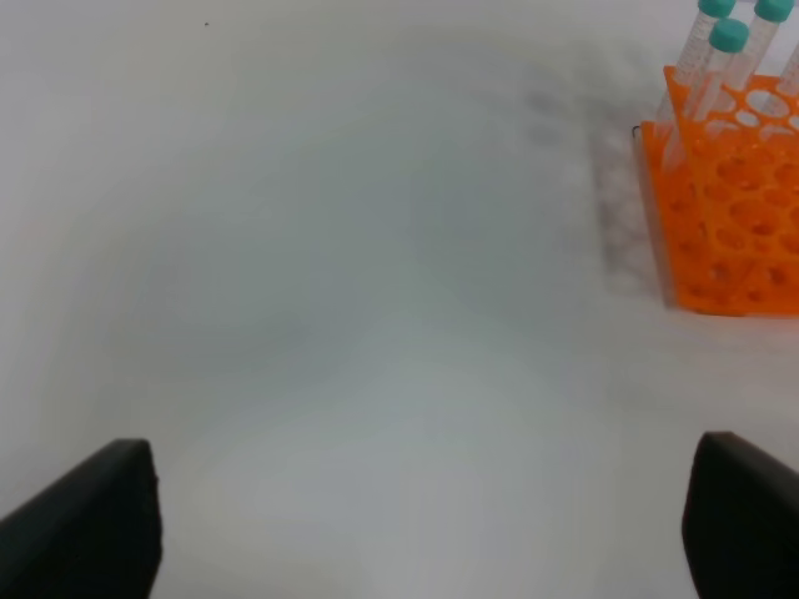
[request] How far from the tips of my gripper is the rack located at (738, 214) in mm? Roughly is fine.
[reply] around 374 millimeters
